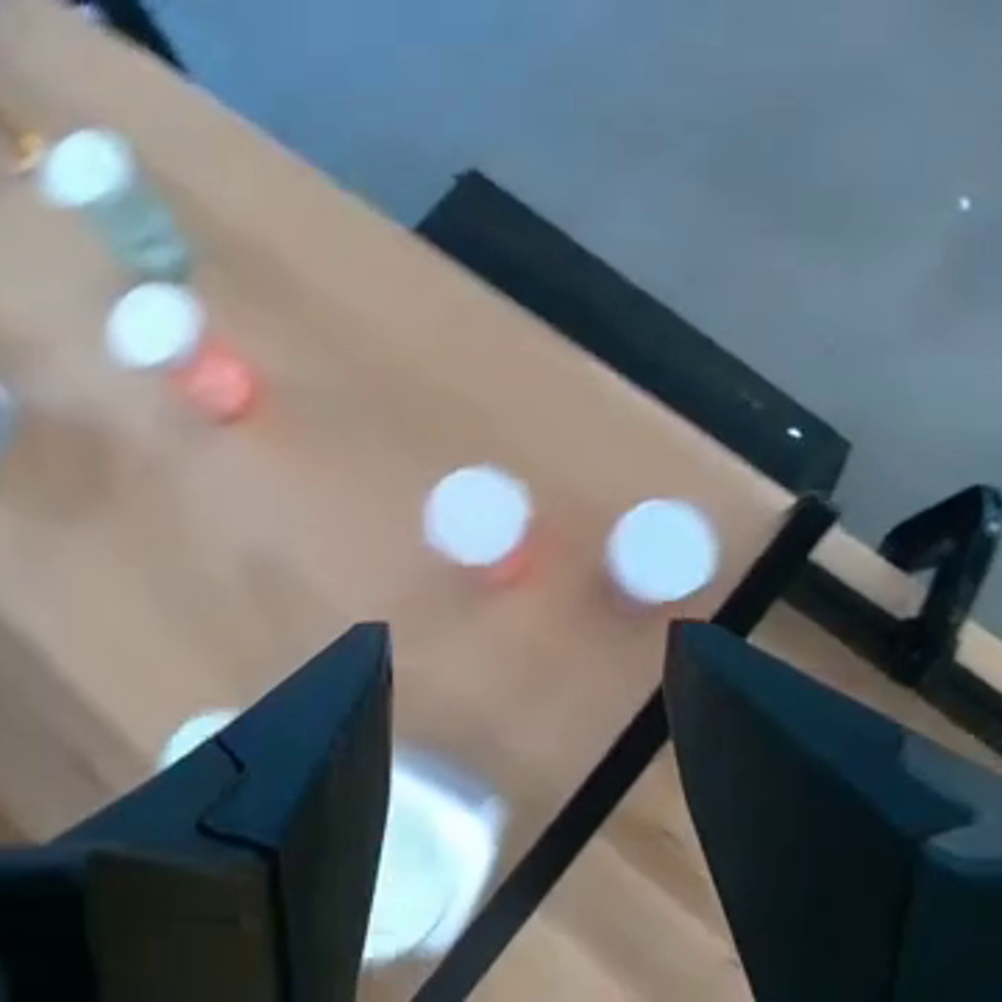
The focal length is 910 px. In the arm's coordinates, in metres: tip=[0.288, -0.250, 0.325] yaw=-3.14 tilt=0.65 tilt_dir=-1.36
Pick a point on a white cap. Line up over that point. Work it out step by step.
White cap: pixel (666, 538)
Going straight down, the gripper lands at: (579, 718)
Gap right in the image ≈ 0.025 m
Gap up in the image ≈ 0.043 m
Image right, in the arm's axes = (cos(yaw), sin(yaw)) = (cos(-3.14), sin(-3.14)) = (-1.000, -0.002)
Image up, in the arm's axes = (-sin(yaw), cos(yaw)) = (0.002, -1.000)
Move = gap right × image right + gap up × image up = 0.025 × (-1.000, -0.002) + 0.043 × (0.002, -1.000) = (-0.025, -0.043) m
New position = tip + move = (0.288, -0.250) + (-0.025, -0.043) = (0.263, -0.293) m
Length of the move = √((-0.025)² + (-0.043)²) = 0.050 m
Lined up to begin with (within 0.02 m)? 0.050 ≥ 0.02, so no
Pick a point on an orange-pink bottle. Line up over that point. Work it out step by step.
Orange-pink bottle: pixel (157, 332)
Going straight down, the gripper lands at: (579, 718)
Gap right in the image ≈ -0.120 m
Gap up in the image ≈ 0.109 m
Image right, in the arm's axes = (cos(yaw), sin(yaw)) = (cos(-3.14), sin(-3.14)) = (-1.000, -0.002)
Image up, in the arm's axes = (-sin(yaw), cos(yaw)) = (0.002, -1.000)
Move = gap right × image right + gap up × image up = -0.120 × (-1.000, -0.002) + 0.109 × (0.002, -1.000) = (0.120, -0.109) m
New position = tip + move = (0.288, -0.250) + (0.120, -0.109) = (0.408, -0.359) m
Length of the move = √(0.120² + (-0.109)²) = 0.162 m
Lined up to begin with (within 0.02 m)? 0.162 ≥ 0.02, so no
